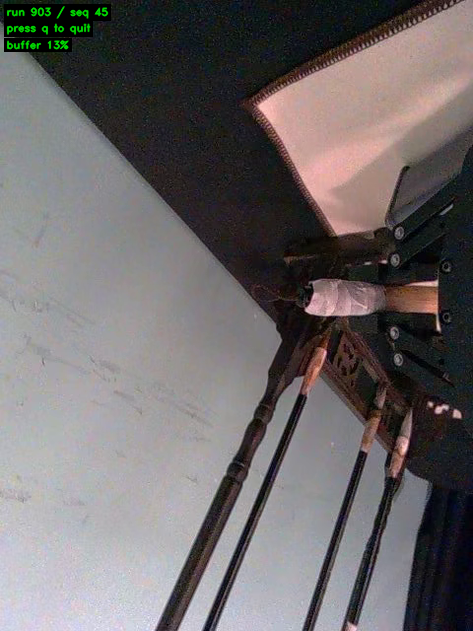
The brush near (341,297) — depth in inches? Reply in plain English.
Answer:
In this image, the depth of the brush near (341,297) is roughly 5.5 in.
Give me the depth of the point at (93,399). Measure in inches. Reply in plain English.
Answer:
From where the picture was taken, the point at (93,399) is about 13.5 in away.
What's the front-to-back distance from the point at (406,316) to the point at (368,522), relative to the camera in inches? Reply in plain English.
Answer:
Compared with the point at (406,316), the point at (368,522) is farther from the lens by 24.2 in.
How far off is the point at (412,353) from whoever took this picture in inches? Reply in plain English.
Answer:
In camera coordinates, the point at (412,353) has a depth of 5.0 in.
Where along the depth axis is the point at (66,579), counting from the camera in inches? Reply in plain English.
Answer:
The camera depth at the point at (66,579) is 12.9 in.
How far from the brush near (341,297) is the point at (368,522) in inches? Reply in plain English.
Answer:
Between the point at (368,522) and the brush near (341,297), the distance is 30.3 in.
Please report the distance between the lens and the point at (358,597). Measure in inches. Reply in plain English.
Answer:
The distance from the camera to the point at (358,597) comes out to 14.0 in.
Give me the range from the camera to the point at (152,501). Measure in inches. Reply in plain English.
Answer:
Looking through the camera, the point at (152,501) is about 15.4 in away.
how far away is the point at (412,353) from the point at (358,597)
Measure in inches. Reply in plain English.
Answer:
The actual distance between the point at (358,597) and the point at (412,353) is close to 13.4 in.
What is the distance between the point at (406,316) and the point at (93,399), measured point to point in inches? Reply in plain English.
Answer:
The vector from the point at (406,316) to the point at (93,399) has a length of 11.3 in.
